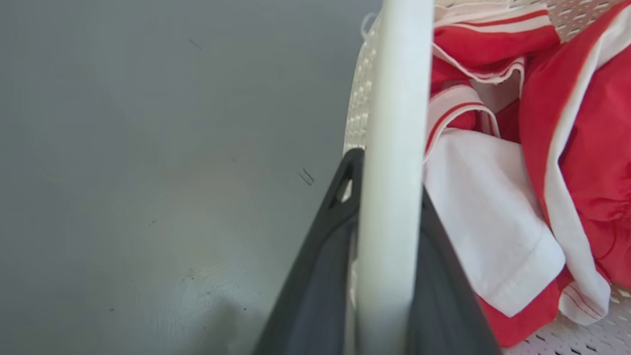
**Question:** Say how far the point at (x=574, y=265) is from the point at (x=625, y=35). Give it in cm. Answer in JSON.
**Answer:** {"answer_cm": 11.9}

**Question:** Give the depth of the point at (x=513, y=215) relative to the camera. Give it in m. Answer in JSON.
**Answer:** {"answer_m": 0.154}

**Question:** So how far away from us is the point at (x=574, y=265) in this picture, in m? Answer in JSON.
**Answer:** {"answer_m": 0.166}

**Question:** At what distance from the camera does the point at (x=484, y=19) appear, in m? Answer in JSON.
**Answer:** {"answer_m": 0.167}

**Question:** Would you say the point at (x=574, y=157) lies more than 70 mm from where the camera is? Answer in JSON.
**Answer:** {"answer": true}

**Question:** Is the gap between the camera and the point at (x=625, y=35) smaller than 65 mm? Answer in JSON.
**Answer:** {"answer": false}

